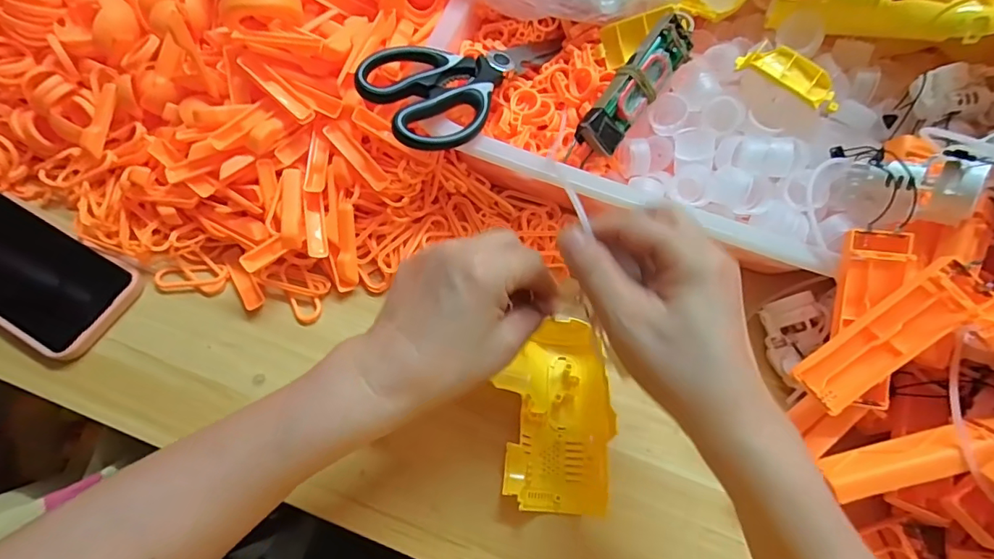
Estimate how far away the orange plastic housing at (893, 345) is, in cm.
29.7
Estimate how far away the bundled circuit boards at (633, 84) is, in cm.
36.3
